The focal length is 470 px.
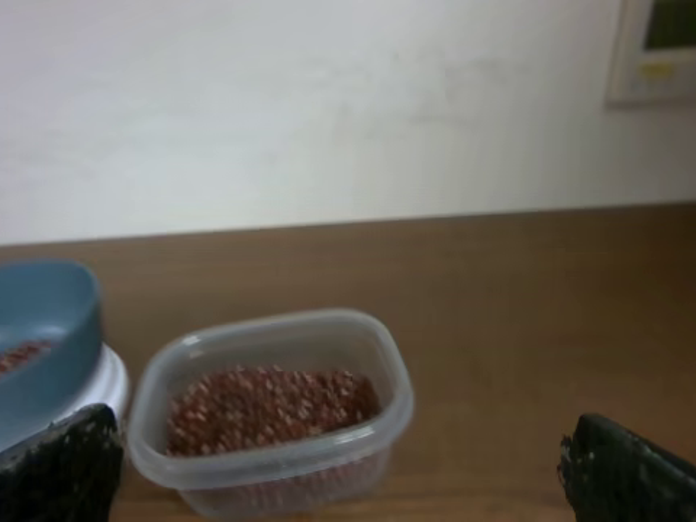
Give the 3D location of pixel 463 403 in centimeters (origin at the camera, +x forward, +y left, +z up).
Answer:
(35.3, -8.7, -10.7)

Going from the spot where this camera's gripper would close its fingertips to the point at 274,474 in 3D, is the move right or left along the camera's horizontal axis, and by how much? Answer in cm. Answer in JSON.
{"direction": "left", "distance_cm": 3.7}

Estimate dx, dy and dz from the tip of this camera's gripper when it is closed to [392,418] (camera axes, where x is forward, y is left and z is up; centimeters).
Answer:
(16.1, -2.4, -5.1)

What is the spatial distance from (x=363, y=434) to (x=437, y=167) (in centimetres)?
43.6

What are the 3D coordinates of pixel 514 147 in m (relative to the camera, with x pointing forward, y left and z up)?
(0.599, -0.212, 0.145)

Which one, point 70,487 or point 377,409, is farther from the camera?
point 377,409

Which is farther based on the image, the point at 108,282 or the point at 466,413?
the point at 108,282

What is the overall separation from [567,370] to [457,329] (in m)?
0.097

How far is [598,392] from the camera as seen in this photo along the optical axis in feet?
1.156

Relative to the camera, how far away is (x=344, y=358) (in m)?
0.340

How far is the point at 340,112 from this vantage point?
57.6 cm

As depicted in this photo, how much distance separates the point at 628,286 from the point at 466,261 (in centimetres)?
16.3

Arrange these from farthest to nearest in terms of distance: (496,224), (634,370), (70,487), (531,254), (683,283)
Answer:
1. (496,224)
2. (531,254)
3. (683,283)
4. (634,370)
5. (70,487)

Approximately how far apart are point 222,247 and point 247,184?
8.8 cm

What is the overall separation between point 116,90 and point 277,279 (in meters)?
0.301

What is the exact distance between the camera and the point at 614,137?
594mm

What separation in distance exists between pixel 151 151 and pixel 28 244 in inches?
9.21

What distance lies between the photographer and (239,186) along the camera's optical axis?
0.620 metres

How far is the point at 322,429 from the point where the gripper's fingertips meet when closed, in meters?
0.223

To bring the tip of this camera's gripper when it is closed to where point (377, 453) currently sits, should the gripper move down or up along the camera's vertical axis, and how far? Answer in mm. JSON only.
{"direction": "down", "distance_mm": 74}

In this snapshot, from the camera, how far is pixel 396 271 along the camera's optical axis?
523 millimetres

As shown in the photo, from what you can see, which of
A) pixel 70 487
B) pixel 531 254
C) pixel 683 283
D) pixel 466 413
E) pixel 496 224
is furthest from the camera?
pixel 496 224

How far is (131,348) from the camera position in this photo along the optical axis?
1.423 feet

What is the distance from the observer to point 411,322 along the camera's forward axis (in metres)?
0.442

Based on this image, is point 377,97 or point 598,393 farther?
point 377,97

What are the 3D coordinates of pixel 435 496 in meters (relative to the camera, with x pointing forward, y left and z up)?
(0.289, -0.054, -0.145)

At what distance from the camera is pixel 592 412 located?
33.7 centimetres
